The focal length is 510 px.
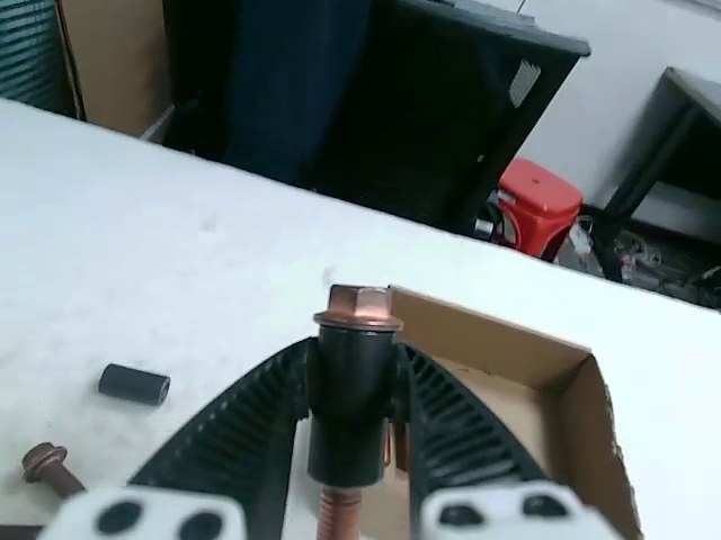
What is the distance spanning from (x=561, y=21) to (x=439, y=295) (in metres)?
1.702

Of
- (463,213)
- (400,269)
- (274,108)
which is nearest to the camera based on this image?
(400,269)

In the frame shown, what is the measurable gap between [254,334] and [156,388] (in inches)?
3.08

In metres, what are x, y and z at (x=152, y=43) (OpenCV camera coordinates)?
(-0.538, -0.559, 1.253)

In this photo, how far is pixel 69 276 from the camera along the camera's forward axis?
1.121ft

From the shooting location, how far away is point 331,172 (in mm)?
667

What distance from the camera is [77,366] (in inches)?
11.48

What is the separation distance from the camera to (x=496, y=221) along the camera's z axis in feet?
2.619

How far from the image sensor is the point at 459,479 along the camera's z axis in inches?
3.30

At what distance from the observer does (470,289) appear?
449 millimetres

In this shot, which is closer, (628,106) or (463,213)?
(463,213)

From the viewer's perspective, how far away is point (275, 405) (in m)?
0.103

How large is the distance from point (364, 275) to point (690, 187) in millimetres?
1991

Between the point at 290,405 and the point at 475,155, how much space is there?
24.50 inches

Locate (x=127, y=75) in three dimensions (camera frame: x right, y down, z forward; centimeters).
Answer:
(-57.3, -45.8, 119.9)

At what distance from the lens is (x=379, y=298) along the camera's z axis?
0.404 ft

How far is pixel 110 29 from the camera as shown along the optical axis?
1.094 metres

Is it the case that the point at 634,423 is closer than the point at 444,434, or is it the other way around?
the point at 444,434

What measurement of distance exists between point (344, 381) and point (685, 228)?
2384 millimetres

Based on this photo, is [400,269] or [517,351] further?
[400,269]

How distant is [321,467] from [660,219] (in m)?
2.329

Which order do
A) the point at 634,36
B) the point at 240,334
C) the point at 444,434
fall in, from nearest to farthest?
the point at 444,434, the point at 240,334, the point at 634,36

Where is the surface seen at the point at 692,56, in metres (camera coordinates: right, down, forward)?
(1.139, -0.760, 1.803)
